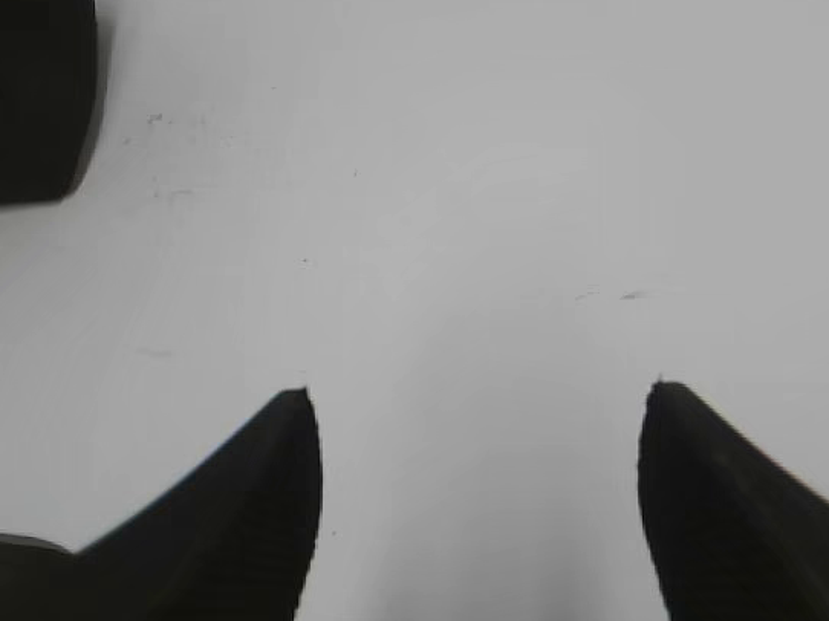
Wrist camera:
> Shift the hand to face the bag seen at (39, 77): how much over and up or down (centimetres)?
20 left; 2 up
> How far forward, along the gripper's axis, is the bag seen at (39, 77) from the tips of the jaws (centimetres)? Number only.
27
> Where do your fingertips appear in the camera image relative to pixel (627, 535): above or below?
above
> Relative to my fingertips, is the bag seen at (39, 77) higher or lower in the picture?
higher
